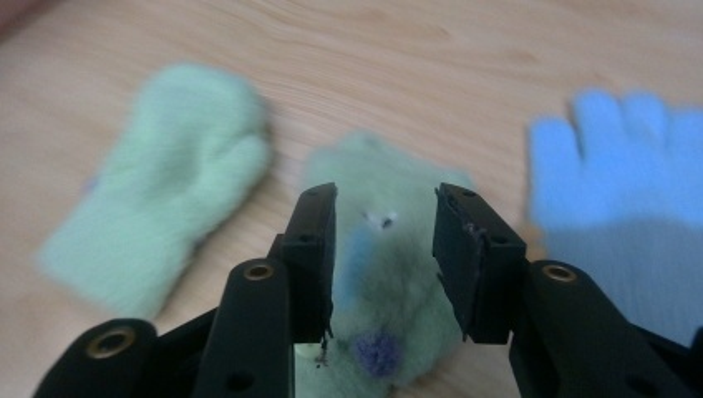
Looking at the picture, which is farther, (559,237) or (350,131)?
(350,131)

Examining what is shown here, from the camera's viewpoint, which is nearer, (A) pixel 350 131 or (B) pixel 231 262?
(B) pixel 231 262

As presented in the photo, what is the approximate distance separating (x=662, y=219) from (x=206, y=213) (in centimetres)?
17.5

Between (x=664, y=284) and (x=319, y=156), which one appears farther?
(x=319, y=156)

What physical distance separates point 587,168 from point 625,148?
0.065 feet

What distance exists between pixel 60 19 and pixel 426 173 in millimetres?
262

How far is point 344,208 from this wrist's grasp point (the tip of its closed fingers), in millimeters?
29

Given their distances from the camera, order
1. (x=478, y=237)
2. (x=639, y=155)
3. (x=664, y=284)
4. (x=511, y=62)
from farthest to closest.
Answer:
1. (x=511, y=62)
2. (x=639, y=155)
3. (x=664, y=284)
4. (x=478, y=237)

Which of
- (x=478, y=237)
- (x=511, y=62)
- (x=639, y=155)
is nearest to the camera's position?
(x=478, y=237)

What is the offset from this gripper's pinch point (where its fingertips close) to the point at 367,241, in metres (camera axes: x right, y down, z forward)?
(-0.003, 0.005, 0.004)

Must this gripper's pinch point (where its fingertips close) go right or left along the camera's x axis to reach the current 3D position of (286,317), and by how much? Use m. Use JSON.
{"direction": "left", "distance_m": 0.019}

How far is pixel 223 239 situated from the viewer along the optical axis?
0.15 m

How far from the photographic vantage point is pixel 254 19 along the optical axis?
22.3cm

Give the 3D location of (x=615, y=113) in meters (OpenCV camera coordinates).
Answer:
(0.121, -0.039, 0.162)

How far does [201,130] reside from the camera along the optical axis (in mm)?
153

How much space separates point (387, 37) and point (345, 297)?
15.8cm

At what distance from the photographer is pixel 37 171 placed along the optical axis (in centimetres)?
17.9

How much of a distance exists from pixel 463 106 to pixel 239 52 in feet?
0.43

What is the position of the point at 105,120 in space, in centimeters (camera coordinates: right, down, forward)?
(-13.2, -4.3, 19.2)

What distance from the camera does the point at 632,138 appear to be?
6.07 inches

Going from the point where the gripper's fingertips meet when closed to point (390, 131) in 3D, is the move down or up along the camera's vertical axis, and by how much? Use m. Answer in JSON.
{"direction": "up", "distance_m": 0.041}

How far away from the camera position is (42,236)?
6.35 inches

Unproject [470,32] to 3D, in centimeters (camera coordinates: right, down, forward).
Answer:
(6.9, -9.6, 20.5)

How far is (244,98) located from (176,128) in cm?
3.3

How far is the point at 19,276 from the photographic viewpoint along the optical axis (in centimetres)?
15.3

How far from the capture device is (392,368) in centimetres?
10.0

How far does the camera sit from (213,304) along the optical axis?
14.2cm
